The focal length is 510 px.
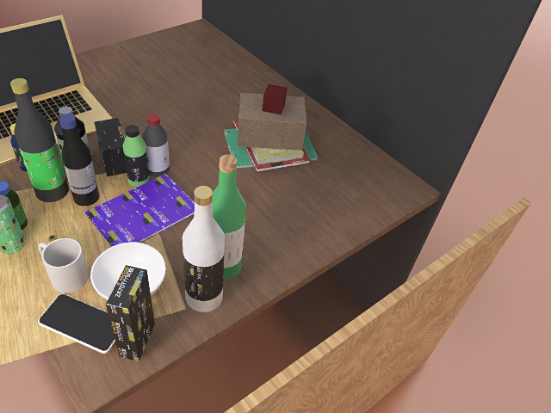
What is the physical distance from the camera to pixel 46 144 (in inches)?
41.84

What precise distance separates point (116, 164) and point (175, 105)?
12.99 inches

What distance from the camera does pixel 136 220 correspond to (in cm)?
114.5

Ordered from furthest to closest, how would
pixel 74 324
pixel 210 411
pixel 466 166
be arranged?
pixel 466 166
pixel 210 411
pixel 74 324

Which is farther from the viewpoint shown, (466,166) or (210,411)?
(466,166)

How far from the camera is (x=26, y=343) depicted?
0.92 m

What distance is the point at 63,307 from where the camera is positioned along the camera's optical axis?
3.198 feet

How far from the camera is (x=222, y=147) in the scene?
53.89 inches

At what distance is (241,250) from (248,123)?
37.7cm

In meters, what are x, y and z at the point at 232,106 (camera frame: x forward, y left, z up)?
(1.504, 0.130, 0.298)

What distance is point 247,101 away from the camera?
1311 millimetres

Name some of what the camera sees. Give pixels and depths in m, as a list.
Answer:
- bottle (38, 147): 1.055 m
- bowl (122, 256): 1.059 m

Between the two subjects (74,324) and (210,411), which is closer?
(74,324)

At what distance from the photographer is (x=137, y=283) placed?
83.1cm

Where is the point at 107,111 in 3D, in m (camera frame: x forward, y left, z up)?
(1.431, 0.482, 0.272)

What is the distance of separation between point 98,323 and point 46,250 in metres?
0.18

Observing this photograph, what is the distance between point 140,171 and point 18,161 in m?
0.31

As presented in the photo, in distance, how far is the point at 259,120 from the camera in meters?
1.26
